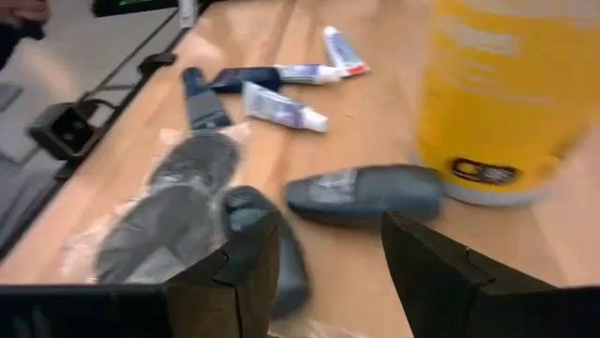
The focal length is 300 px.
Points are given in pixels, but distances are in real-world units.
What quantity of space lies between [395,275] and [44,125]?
35.7 centimetres

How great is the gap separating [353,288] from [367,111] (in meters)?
0.18

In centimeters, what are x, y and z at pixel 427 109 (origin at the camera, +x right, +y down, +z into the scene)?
(8.7, -4.2, 21.0)

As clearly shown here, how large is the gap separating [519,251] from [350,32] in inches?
13.88

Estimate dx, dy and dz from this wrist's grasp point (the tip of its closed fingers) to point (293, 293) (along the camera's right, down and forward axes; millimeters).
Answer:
(-15, 52, 66)

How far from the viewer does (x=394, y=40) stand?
401 mm

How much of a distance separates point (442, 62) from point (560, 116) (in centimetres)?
6.4

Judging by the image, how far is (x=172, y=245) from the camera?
23.0 centimetres

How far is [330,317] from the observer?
19.0 centimetres

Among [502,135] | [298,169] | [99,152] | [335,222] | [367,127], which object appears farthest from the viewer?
[99,152]

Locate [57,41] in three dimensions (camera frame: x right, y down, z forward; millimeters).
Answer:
(-2348, -1236, 2896)

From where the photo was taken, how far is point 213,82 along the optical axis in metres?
0.39

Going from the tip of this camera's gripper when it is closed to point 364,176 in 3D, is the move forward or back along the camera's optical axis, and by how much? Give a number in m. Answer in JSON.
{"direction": "forward", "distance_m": 0.100}

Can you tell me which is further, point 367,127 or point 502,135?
point 367,127

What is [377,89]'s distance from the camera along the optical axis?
336 mm

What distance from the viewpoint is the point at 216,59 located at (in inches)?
17.49

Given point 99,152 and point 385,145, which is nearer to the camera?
point 385,145

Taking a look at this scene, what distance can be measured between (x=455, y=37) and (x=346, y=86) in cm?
19.7

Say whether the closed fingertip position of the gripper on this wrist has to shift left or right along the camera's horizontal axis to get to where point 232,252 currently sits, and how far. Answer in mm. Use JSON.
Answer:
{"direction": "left", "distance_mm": 27}

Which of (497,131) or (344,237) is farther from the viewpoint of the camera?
(344,237)

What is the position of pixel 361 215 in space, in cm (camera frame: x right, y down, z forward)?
(4.0, 3.0, 20.4)

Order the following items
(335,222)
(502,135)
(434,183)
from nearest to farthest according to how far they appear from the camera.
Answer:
(502,135)
(434,183)
(335,222)

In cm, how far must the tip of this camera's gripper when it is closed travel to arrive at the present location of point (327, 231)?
12.4

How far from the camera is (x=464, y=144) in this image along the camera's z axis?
191mm

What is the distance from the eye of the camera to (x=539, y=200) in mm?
219

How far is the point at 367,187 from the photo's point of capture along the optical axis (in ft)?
0.67

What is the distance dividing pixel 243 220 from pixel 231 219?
12 millimetres
